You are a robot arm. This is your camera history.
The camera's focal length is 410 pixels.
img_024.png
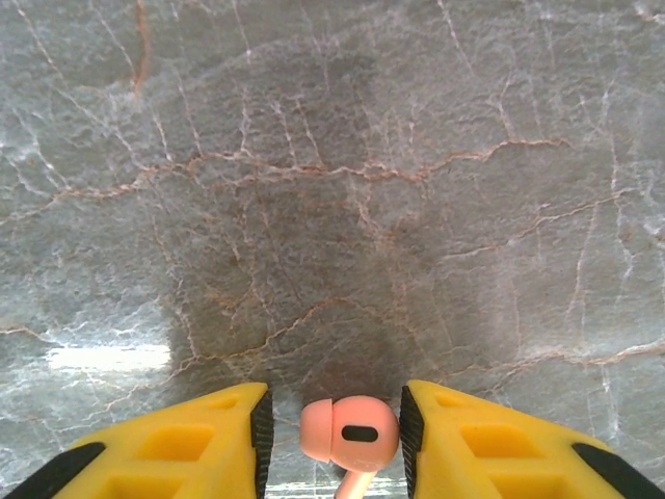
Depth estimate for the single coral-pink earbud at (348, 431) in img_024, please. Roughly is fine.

roughly 0.08 metres

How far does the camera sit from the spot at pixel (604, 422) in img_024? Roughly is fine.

roughly 0.11 metres

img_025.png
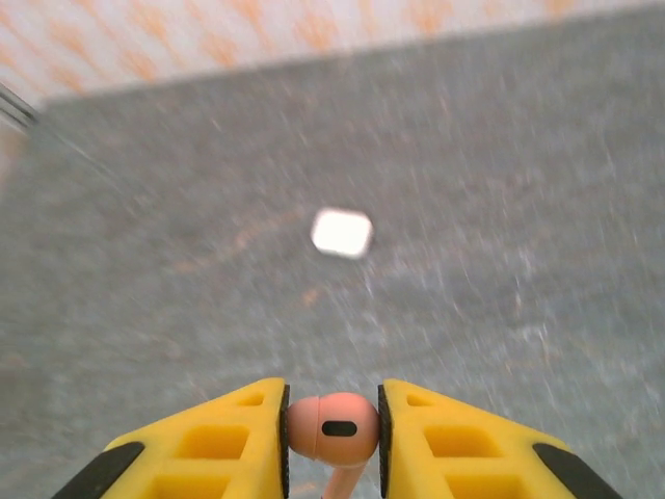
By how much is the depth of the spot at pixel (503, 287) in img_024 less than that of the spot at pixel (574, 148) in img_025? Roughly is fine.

0.31 metres

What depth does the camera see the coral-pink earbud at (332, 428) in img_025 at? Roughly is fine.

roughly 0.09 metres

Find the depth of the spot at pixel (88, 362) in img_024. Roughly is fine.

roughly 0.09 metres

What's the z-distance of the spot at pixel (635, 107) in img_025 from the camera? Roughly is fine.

roughly 0.40 metres

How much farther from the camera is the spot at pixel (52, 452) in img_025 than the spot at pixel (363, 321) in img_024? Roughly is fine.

0.33 metres

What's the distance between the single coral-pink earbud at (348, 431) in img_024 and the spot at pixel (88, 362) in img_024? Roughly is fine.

roughly 0.06 metres

